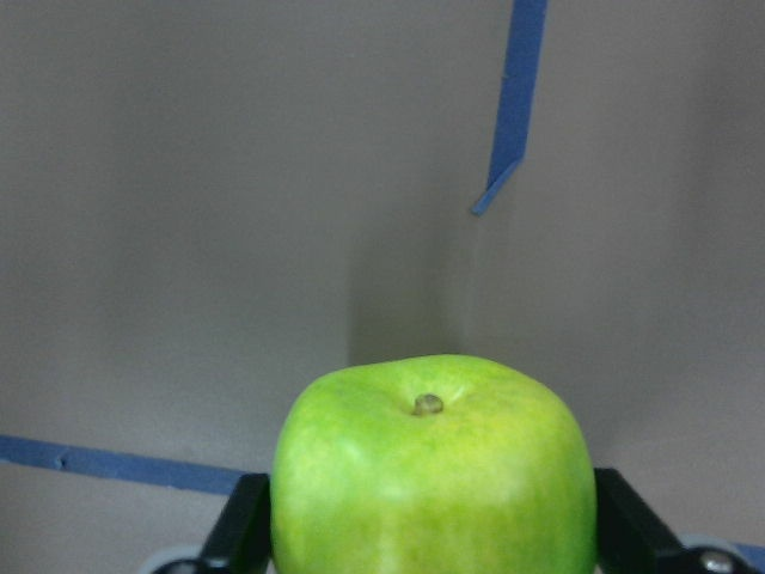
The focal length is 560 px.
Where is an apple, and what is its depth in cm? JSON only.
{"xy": [436, 463], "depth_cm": 12.3}
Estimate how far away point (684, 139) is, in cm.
16.4
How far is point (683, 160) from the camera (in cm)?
16.4
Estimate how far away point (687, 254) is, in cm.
16.7
